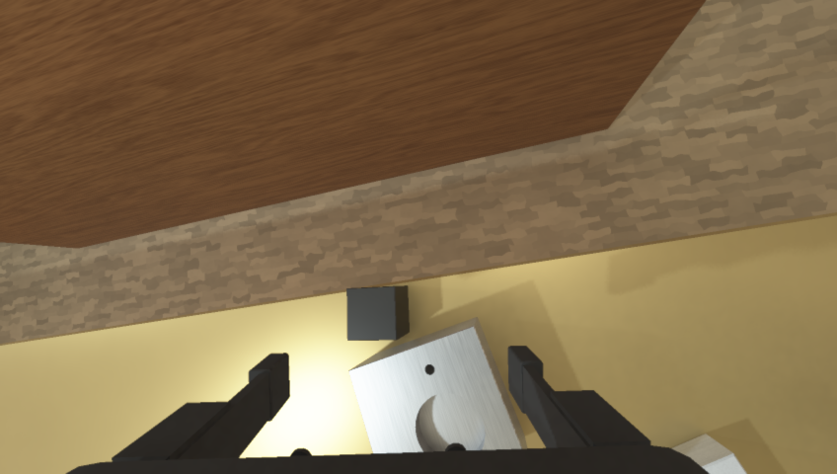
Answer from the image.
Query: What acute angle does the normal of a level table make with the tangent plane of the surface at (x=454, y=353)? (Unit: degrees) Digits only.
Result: 90
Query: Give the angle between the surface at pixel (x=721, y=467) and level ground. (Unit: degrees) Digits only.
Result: 2
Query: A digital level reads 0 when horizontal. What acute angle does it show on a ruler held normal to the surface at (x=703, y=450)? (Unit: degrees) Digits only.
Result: 0
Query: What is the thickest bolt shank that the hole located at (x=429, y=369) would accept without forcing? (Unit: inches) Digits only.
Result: 0.2
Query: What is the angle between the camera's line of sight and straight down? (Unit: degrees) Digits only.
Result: 15
